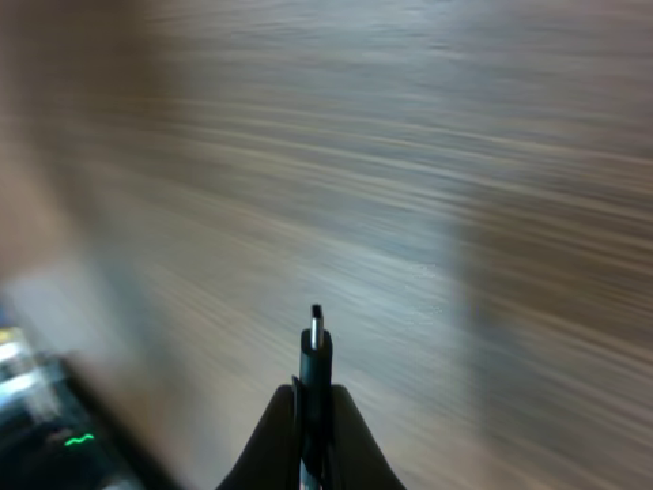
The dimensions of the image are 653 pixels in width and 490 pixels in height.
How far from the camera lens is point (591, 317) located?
0.283 ft

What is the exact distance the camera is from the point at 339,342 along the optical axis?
0.141 m

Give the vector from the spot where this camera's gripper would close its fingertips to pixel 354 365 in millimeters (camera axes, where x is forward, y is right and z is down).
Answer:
(46, 12, 4)

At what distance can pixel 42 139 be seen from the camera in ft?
0.871

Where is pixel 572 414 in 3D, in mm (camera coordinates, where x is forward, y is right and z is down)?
(96, 53, 37)

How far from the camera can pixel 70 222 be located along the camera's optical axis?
28.9cm

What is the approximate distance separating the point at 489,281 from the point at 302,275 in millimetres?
61

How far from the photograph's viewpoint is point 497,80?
8.1 centimetres

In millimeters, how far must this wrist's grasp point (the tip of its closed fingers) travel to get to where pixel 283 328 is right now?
67

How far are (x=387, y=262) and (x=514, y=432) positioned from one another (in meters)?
0.052

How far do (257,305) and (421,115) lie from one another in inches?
3.91

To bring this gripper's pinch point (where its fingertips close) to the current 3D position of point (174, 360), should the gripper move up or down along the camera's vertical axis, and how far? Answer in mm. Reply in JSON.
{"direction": "down", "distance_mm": 31}

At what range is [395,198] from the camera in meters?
0.106

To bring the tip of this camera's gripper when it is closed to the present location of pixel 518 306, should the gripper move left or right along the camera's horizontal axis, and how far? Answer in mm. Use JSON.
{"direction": "right", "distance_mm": 44}

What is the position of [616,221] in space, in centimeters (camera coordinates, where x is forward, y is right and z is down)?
(7.7, 5.0, -0.4)

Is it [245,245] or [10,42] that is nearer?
[245,245]

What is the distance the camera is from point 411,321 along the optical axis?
117 mm

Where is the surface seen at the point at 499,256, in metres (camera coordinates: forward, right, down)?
(0.094, 0.036, 0.002)

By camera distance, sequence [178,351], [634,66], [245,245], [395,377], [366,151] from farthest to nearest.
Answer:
[178,351]
[245,245]
[395,377]
[366,151]
[634,66]

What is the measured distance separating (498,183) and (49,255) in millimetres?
382

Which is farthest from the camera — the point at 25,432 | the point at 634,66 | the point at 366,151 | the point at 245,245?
the point at 25,432

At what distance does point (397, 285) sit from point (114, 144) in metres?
0.153

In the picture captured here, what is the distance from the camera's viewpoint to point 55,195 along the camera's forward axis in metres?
0.291

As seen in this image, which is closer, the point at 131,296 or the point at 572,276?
the point at 572,276

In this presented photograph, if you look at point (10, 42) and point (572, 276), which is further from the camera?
point (10, 42)

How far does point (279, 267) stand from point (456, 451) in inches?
3.00

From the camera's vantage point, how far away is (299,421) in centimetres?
8.3
